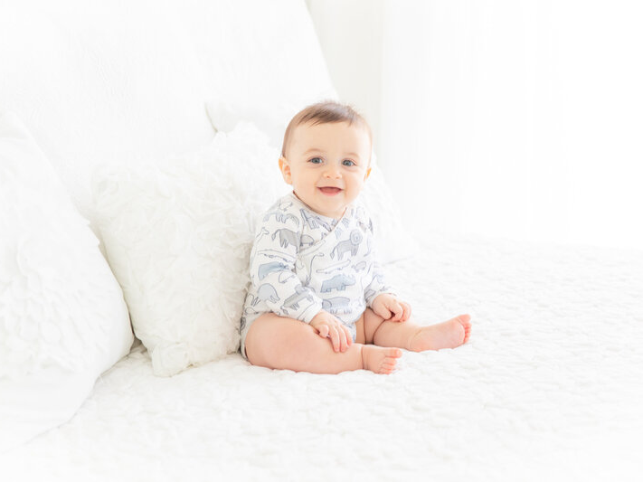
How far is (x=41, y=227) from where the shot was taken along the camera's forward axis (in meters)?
1.07

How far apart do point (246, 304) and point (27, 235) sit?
397 mm

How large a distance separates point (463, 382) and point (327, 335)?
0.79 ft

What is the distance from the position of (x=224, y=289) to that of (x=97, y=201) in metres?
0.27

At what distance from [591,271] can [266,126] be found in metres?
0.80

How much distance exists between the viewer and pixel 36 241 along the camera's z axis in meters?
1.04

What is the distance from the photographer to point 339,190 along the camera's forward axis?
1.31m

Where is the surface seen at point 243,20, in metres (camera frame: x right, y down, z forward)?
(-0.20, -0.58, 1.86)

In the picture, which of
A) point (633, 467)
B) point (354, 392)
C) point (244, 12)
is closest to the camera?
point (633, 467)

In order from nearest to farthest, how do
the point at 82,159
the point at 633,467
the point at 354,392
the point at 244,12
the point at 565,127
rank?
the point at 633,467
the point at 354,392
the point at 82,159
the point at 244,12
the point at 565,127

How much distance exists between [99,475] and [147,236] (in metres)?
0.46

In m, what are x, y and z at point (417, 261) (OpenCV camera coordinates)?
(0.23, 0.05, 1.70)

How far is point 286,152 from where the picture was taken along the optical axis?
4.50ft

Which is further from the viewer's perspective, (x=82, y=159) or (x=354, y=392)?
(x=82, y=159)

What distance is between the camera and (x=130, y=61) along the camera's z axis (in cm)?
147

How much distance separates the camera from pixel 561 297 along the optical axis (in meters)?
1.42

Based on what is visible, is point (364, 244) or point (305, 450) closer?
point (305, 450)

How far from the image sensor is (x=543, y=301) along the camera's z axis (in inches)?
55.3

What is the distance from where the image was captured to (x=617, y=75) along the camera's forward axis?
2.37m

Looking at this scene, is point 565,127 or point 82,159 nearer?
point 82,159

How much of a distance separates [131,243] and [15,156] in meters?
0.23

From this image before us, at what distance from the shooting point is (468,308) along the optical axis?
55.0 inches

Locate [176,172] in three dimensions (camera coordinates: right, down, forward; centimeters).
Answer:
(-26, -12, 129)
